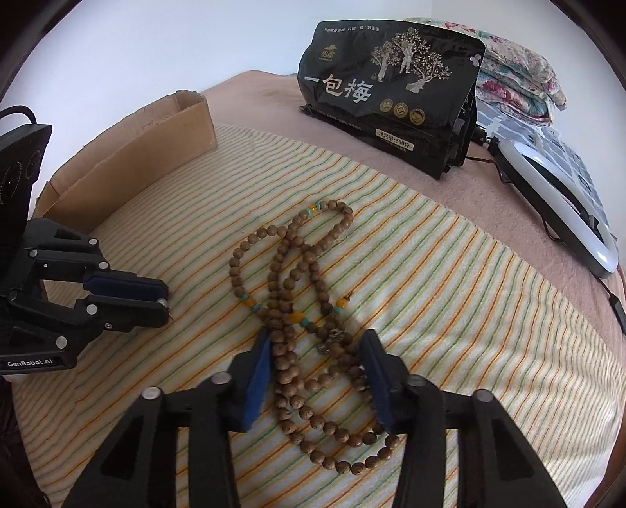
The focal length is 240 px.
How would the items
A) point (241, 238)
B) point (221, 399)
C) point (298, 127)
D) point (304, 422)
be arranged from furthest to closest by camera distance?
1. point (298, 127)
2. point (241, 238)
3. point (304, 422)
4. point (221, 399)

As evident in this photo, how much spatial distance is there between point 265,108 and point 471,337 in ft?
1.30

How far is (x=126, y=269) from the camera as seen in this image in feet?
0.47

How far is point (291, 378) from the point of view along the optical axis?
0.10 m

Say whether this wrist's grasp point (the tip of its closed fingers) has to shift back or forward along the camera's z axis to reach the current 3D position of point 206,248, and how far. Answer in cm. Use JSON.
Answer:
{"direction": "forward", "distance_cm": 2.2}

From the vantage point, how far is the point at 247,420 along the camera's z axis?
0.207 feet

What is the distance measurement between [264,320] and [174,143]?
0.21 meters

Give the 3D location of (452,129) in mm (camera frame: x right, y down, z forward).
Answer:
(119, -122, 156)

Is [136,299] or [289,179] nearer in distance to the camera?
[136,299]

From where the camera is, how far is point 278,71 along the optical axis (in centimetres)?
55.0

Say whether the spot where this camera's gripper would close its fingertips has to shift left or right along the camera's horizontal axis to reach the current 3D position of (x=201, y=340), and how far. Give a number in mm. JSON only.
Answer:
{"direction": "left", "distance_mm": 63}

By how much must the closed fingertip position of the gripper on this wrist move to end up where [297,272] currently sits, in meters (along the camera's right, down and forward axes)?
(-0.011, -0.036, 0.005)

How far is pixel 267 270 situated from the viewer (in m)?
0.14

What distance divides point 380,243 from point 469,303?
0.07m

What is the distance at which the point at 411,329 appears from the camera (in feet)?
0.38

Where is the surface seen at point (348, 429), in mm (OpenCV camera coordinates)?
(15, 72, 92)

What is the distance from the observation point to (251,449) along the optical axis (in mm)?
87

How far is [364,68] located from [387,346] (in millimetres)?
275

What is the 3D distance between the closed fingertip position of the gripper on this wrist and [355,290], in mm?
33

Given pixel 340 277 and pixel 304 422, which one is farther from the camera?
pixel 340 277

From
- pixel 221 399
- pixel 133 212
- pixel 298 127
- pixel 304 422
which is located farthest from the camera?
pixel 298 127

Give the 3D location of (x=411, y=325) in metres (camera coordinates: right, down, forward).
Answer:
(0.051, 0.028, 0.118)

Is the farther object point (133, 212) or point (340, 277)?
point (133, 212)

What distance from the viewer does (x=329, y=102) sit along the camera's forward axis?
9.61 inches

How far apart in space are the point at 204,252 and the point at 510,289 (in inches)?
8.33

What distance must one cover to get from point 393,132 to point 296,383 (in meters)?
0.23

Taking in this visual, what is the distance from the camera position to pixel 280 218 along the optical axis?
0.16m
